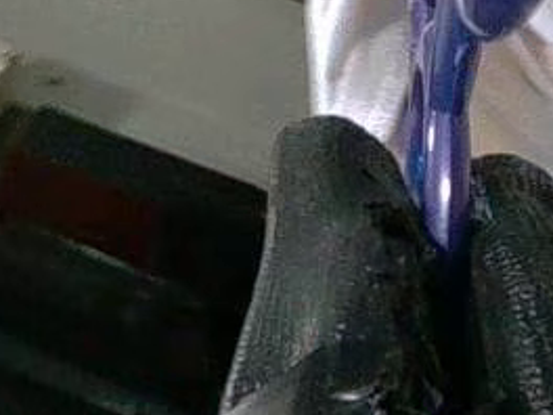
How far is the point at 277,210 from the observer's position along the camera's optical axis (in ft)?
0.26

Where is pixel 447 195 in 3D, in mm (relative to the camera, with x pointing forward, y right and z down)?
(81, 16, -1)

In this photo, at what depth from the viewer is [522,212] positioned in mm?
76

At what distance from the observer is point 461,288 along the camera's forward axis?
0.08m

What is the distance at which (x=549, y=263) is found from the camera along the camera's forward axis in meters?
0.07

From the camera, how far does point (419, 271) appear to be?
0.07m

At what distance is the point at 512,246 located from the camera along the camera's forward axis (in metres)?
0.07

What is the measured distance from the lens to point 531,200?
0.255ft

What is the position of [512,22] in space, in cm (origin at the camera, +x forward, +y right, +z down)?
(6.8, 2.0, -1.5)

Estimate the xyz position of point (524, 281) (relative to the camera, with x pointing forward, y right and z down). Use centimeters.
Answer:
(6.9, 2.0, 0.6)

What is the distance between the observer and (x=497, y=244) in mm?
73

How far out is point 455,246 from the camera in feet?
0.26
